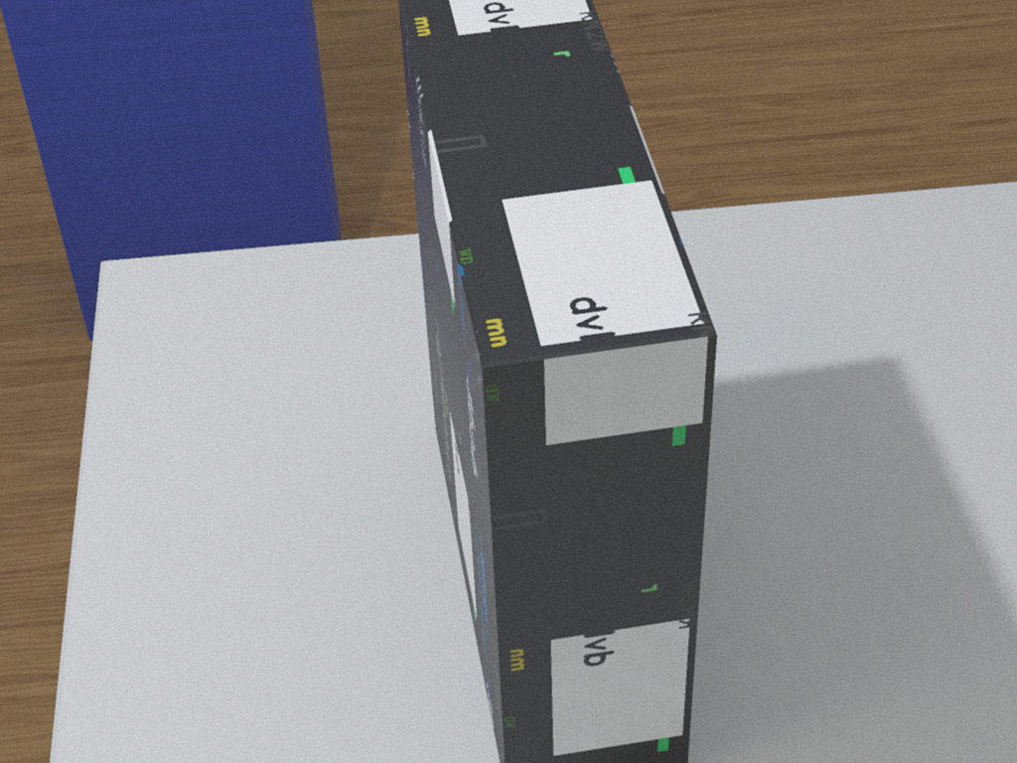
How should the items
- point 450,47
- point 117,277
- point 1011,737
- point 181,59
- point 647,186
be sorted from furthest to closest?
point 181,59 > point 117,277 > point 1011,737 > point 450,47 > point 647,186

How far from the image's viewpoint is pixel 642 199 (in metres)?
0.47

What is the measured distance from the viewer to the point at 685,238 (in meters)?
0.76

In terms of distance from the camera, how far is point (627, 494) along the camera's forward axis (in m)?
0.47

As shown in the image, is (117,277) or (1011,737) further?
(117,277)

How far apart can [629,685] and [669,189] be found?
5.601 ft

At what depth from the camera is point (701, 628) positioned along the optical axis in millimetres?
607

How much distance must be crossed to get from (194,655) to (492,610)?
144 millimetres

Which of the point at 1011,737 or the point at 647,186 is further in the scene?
the point at 1011,737

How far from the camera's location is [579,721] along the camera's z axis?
53.7 centimetres

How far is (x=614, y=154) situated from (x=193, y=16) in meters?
1.34

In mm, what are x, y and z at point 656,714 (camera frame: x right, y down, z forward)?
(45, 102, 541)

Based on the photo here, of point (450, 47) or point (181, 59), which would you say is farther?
point (181, 59)

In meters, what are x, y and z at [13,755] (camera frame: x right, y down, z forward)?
(-0.454, 0.343, 1.629)

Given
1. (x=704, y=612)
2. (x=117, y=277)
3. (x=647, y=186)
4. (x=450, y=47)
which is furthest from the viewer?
(x=117, y=277)

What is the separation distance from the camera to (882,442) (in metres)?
0.67

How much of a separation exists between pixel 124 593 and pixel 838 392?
0.914ft

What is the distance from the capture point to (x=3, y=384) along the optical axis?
6.503 ft

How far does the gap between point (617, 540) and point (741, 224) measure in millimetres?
309

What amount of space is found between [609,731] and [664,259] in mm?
165

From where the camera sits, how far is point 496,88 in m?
0.51

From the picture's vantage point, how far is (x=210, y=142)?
72.90 inches

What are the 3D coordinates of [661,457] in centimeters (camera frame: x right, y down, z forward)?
(4.0, 2.0, 46.1)
